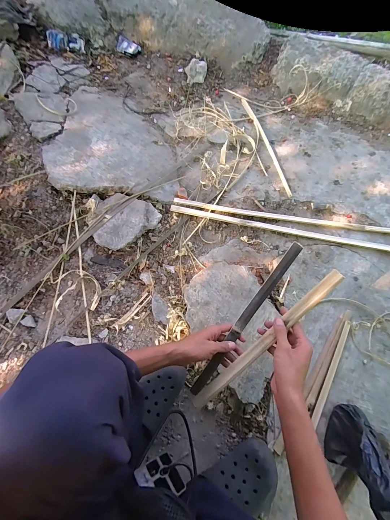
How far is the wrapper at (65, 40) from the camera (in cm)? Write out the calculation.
Opposite edges: (46, 39), (85, 43)
True span: about 17.3 cm
Apparent span = sqrt((85 - 46)^2 + (43 - 39)^2) = 39 px
Focal length: about 230 px
Distance from the camera = focal length * true span / apparent span = 230 * 17.3 / 39 = 102.0 cm
